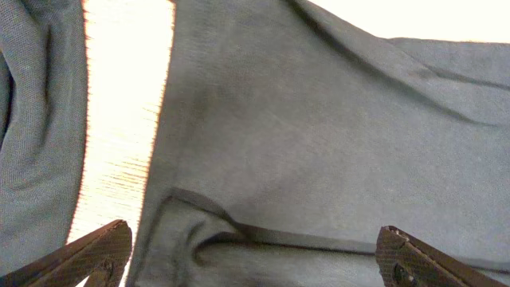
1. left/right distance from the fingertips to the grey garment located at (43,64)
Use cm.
I'd say 12.2 centimetres to the left.
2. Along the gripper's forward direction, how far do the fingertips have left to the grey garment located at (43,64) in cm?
That'd be 8.3 centimetres.
